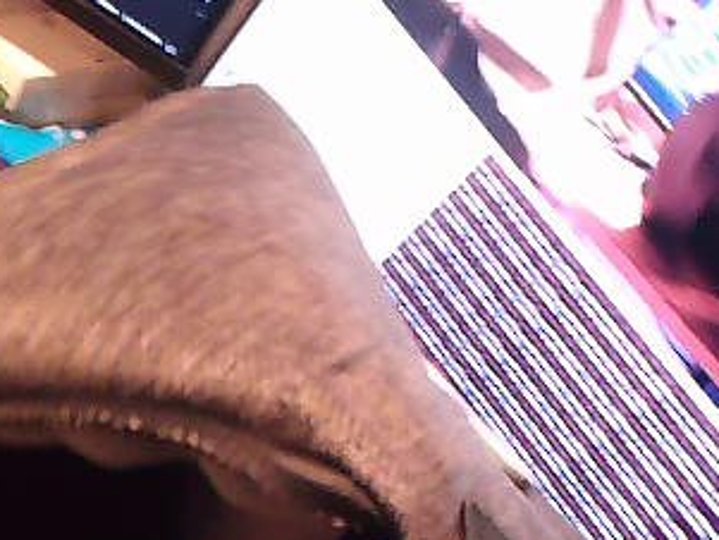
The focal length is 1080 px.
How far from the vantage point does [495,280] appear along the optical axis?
58.8cm

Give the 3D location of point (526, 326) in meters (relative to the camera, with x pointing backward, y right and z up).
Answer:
(-0.582, 0.091, -0.030)

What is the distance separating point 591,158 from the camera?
550mm

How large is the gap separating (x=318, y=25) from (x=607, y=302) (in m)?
0.23

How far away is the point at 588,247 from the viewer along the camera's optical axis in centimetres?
55.7

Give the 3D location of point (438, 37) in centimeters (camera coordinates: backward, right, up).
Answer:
(-58.4, 4.3, 12.5)

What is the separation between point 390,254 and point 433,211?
1.53 inches

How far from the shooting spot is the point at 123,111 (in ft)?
2.61

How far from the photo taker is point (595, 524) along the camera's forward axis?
0.58m

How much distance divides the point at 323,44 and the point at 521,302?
0.19 m

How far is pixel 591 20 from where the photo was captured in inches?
21.26

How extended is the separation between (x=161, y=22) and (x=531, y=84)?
0.783ft

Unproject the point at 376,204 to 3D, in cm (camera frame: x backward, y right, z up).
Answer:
(-62.0, 1.0, 3.8)

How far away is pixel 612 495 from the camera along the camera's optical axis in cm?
57.0

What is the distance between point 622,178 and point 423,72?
0.409ft

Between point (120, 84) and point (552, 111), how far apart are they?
34.8cm

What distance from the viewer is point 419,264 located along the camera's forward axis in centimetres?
61.1

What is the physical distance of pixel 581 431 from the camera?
57.4 centimetres
